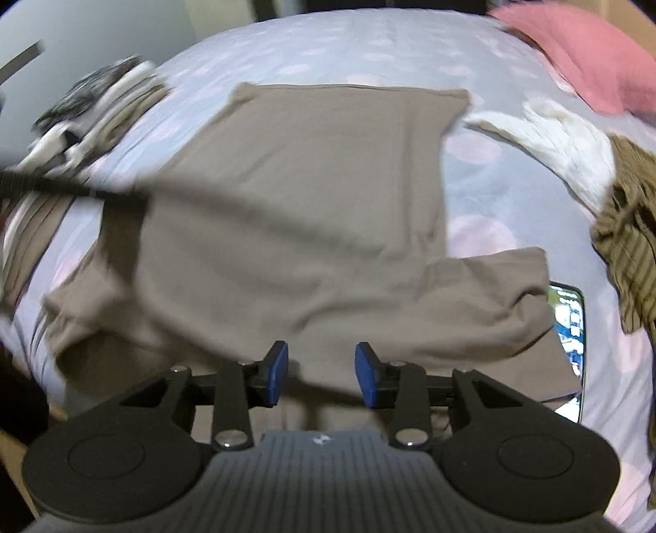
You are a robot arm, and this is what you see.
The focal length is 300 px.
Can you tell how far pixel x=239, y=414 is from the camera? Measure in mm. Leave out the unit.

62

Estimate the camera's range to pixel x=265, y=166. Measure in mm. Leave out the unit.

330

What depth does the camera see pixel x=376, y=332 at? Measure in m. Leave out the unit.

0.154

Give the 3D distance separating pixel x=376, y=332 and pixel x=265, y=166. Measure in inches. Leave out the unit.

9.9

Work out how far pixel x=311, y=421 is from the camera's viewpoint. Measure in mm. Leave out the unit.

147

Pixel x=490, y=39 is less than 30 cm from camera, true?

no

